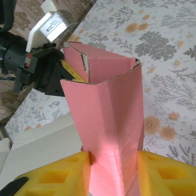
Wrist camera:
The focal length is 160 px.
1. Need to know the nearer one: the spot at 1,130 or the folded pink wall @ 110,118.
The folded pink wall @ 110,118.
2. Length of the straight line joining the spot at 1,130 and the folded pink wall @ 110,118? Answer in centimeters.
Roughly 74.2 cm.
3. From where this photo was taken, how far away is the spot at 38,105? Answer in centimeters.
Roughly 60.5 cm.
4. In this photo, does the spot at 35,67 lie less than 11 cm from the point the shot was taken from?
No.
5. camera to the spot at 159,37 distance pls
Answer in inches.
Roughly 16.9 in.
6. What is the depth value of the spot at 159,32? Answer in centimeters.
Roughly 43.5 cm.
